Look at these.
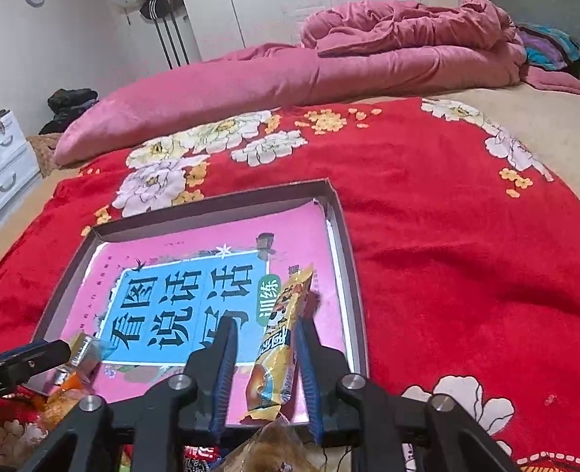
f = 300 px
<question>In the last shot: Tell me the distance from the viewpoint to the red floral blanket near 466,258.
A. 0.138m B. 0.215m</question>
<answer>B.</answer>
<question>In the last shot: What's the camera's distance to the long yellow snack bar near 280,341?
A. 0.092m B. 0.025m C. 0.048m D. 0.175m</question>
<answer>D.</answer>
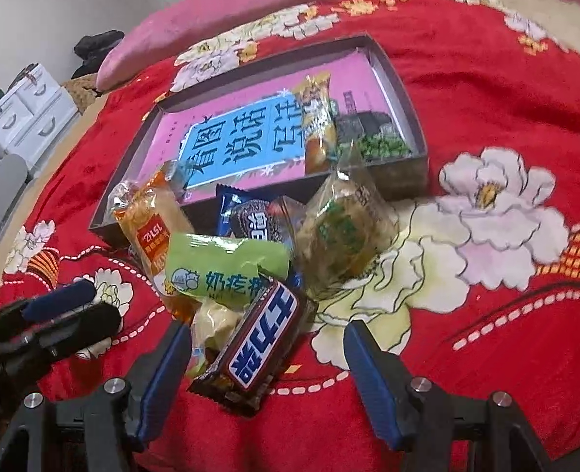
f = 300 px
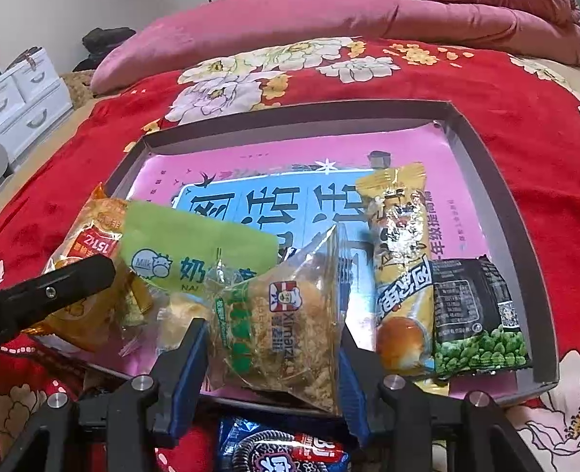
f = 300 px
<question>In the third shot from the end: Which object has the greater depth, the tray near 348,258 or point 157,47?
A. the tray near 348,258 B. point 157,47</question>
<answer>B.</answer>
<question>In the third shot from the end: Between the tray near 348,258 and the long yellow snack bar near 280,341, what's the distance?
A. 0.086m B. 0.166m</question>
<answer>A.</answer>
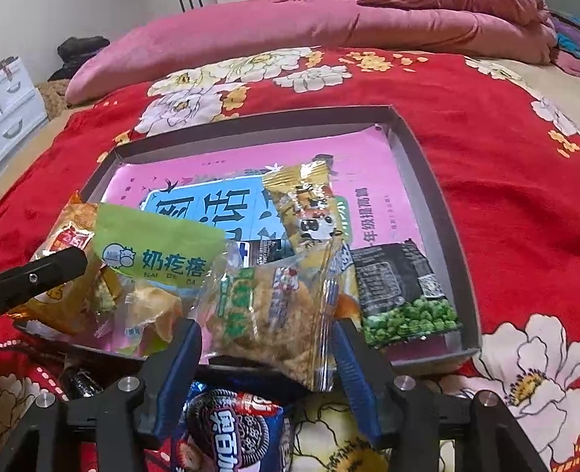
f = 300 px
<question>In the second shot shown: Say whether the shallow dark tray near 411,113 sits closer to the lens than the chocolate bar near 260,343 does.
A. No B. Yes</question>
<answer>A.</answer>
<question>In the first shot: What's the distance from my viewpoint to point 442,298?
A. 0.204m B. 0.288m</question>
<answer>A.</answer>
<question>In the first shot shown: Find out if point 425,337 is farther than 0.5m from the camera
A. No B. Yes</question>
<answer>A.</answer>
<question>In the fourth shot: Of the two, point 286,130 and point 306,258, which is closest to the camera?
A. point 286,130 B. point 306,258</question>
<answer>B.</answer>
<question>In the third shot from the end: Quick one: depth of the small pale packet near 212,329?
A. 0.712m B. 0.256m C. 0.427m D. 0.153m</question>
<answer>D.</answer>
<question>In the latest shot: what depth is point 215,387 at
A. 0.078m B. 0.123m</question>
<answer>B.</answer>
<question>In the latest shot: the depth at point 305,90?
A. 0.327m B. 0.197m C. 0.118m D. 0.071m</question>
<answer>A.</answer>
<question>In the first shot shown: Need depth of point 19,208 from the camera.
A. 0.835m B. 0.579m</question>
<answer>B.</answer>
